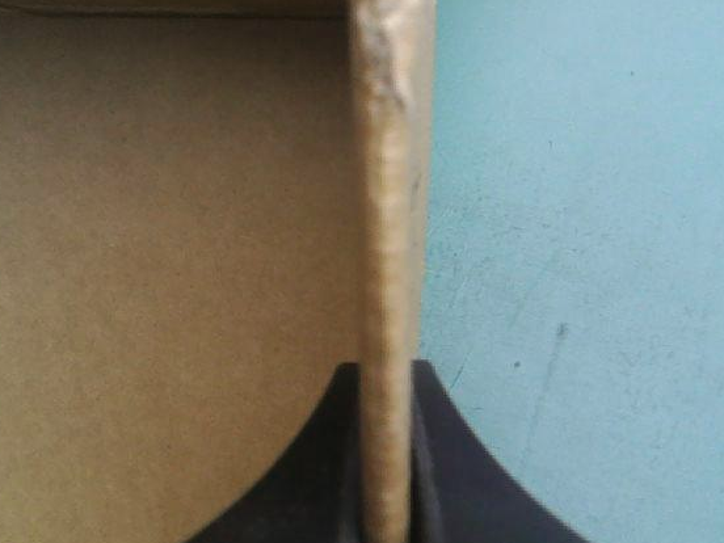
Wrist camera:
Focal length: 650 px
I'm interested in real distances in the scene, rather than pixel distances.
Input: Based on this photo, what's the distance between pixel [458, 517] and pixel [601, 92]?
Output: 48.2 cm.
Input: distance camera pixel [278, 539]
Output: 6.8 cm.
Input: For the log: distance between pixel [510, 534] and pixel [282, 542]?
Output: 2.4 cm.
